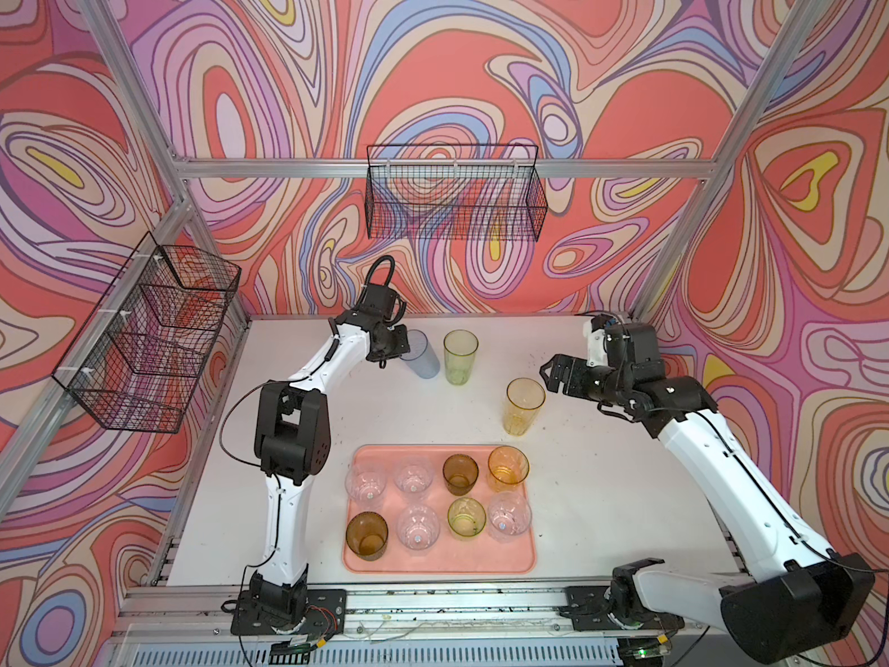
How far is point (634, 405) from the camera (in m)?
0.55
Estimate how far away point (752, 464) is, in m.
0.46
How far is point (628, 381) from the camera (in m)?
0.57
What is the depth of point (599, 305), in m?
1.26
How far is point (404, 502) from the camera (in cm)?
87.5
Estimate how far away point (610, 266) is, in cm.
114.7
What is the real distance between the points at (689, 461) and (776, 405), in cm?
44.3
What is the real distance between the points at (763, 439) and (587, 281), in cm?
56.5
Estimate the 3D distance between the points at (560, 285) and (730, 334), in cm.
43.3
